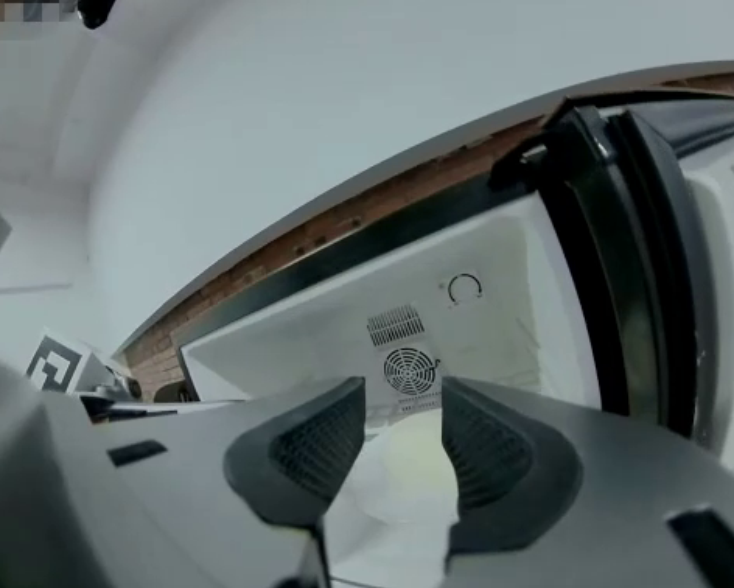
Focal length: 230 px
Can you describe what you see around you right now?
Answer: My two dark gripper fingers are in front of an open, white-lined compartment with black edges, which looks like a small fridge or cooler. Its inner wall has vents and a round dial, and a pale rounded object is visible between and below my fingers. Beyond it are a strip of reddish-brown brick and a plain pale wall.
what is distance of the round fan grille at [408, 372] to the camera
(Unit: mm) Tell me briefly.
Answer: Approximately 351 millimeters.
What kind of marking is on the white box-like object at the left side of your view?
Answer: A black and white square marker pattern
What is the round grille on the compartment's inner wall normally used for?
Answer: Covering a fan while letting air through
